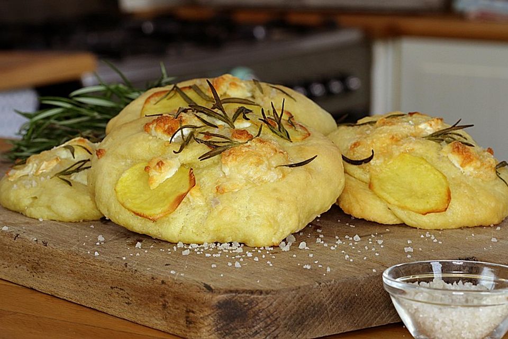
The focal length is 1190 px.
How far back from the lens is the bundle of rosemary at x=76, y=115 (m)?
0.786

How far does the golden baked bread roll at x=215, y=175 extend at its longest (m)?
0.128

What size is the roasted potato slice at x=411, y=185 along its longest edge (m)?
0.043

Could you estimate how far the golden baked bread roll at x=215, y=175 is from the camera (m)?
0.597

